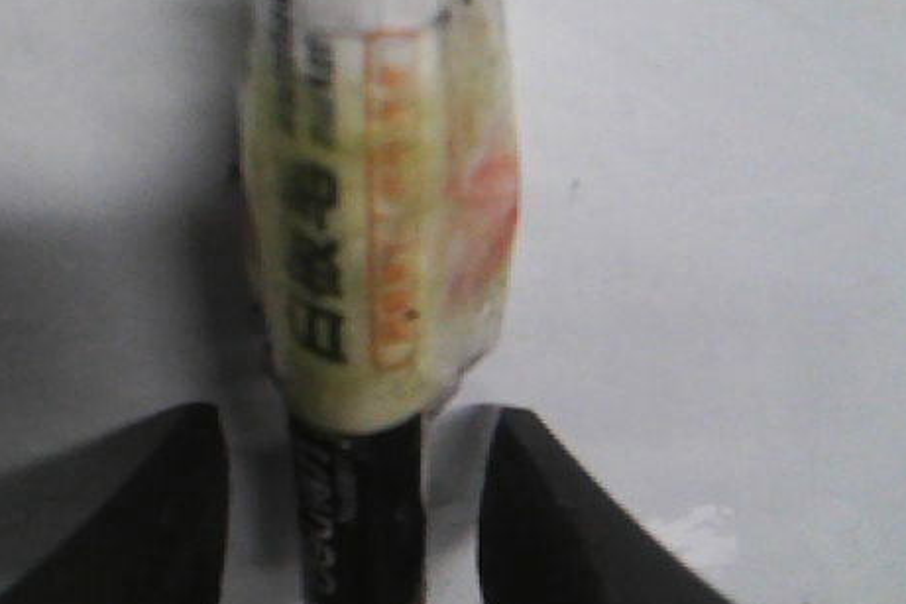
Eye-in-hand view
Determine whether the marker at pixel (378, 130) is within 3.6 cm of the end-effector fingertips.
No
